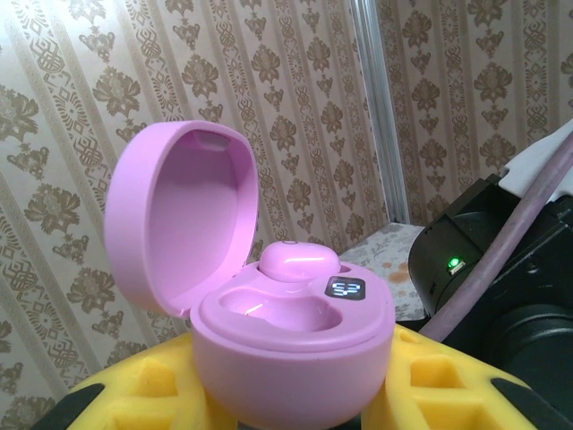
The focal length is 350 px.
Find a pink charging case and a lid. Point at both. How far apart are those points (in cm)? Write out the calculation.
Pink charging case: pixel (174, 221), depth ≈ 8.2 cm
Lid: pixel (182, 203), depth ≈ 8.4 cm
Gap across the image ≈ 0.4 cm
Depth gap = 8.4 - 8.2 = 0.2 cm
Straight-line distance = √(gap across the image² + depth gap²) = √(0.4² + 0.2²) = 0.4 cm
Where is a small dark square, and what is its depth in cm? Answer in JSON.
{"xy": [349, 288], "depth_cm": 7.6}
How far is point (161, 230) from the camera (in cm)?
7.7
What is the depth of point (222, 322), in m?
0.060
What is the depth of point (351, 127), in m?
0.830
